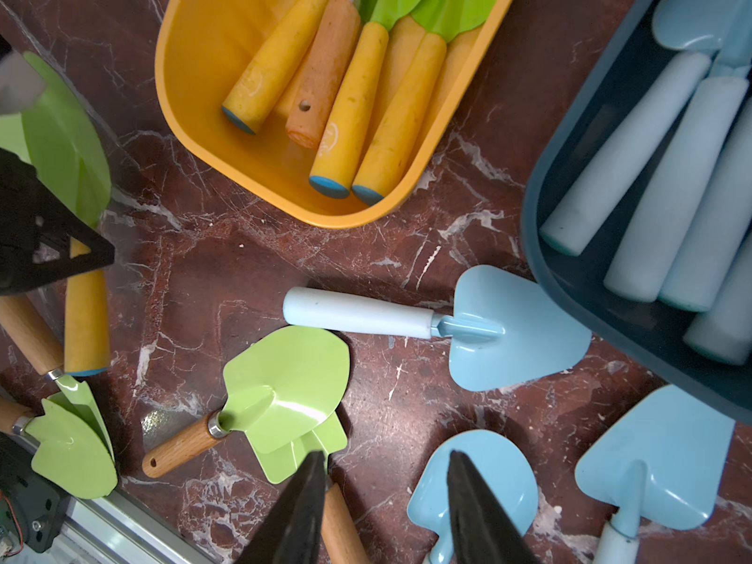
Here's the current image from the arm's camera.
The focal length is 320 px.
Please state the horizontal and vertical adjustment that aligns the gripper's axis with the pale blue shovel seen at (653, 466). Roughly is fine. right by 16 cm, down by 9 cm
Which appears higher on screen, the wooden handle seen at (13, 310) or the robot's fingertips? the wooden handle seen at (13, 310)
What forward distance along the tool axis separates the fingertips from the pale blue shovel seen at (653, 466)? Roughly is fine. 7 cm
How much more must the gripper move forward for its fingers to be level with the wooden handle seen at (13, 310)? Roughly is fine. 17 cm
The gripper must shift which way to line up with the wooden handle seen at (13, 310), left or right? left
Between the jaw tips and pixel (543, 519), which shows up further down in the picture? pixel (543, 519)
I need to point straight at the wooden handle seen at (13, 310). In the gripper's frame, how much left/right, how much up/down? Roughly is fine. left by 32 cm, down by 5 cm
